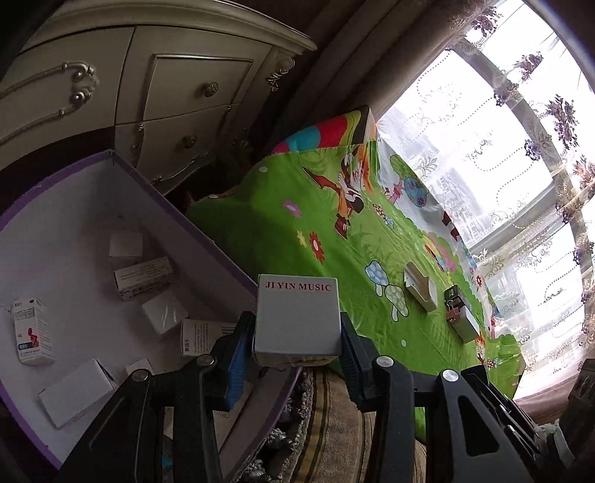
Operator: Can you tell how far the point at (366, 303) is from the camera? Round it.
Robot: Maybe 0.27 metres.
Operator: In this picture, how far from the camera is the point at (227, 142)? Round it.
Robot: It's 0.48 metres away.
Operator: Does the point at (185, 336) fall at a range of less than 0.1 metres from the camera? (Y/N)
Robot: N
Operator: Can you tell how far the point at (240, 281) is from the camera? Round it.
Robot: Around 0.20 metres.
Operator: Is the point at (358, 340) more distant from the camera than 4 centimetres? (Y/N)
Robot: Y
